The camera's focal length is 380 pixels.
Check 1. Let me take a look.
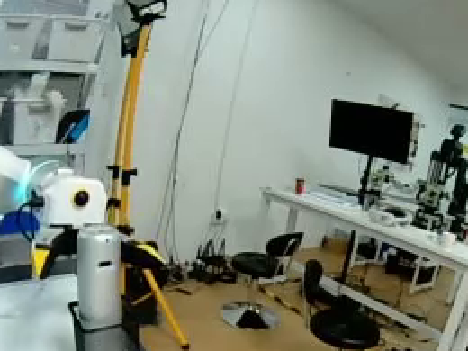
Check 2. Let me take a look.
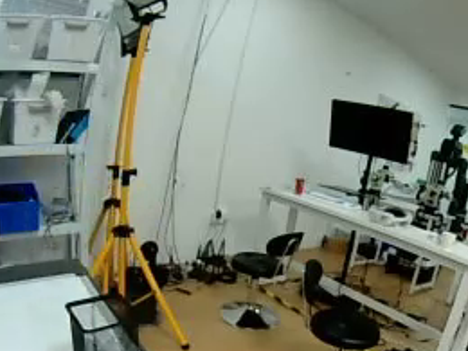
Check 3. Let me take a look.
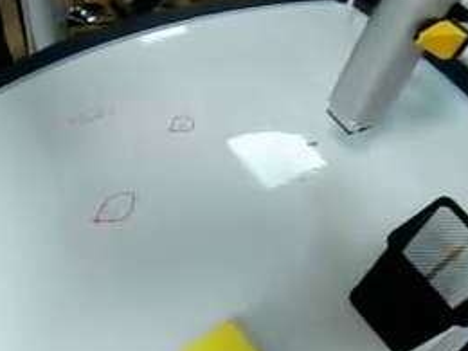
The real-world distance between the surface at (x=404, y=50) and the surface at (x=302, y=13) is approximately 0.4 meters.
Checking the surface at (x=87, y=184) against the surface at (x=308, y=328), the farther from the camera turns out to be the surface at (x=87, y=184).
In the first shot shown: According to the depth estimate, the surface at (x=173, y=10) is 2.6 meters from the camera.
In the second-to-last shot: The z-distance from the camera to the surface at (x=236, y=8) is 2.9 meters.
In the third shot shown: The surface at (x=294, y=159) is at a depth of 0.4 meters.
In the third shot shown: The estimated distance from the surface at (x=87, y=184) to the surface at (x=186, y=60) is 0.2 meters.
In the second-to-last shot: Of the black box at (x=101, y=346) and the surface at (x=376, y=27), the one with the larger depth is the surface at (x=376, y=27).
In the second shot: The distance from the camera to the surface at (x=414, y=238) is 1.7 meters.
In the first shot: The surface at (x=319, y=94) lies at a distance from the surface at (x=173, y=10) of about 1.7 meters.
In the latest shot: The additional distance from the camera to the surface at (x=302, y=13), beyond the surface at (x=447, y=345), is 0.4 meters.
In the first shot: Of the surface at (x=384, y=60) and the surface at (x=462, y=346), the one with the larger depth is the surface at (x=384, y=60).
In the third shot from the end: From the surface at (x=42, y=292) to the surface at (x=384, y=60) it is 4.4 meters.
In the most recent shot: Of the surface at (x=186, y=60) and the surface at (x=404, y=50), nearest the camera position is the surface at (x=404, y=50).
